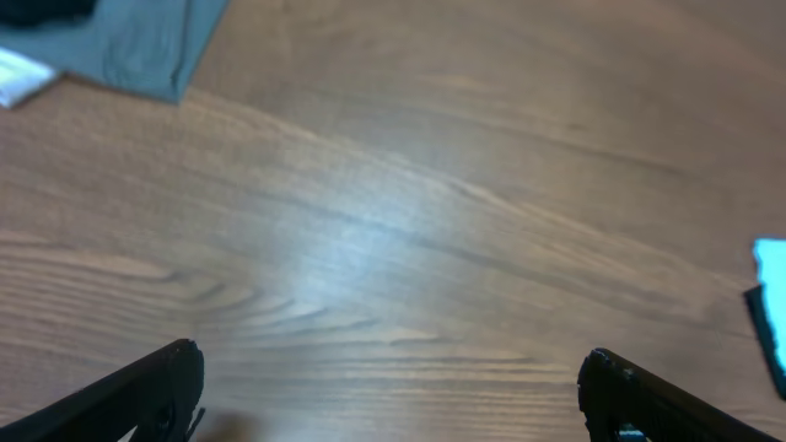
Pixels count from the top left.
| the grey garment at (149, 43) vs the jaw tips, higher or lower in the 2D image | Higher |
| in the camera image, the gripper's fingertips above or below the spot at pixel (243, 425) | Above |
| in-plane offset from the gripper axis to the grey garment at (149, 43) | Left by 200 mm, up by 61 mm |
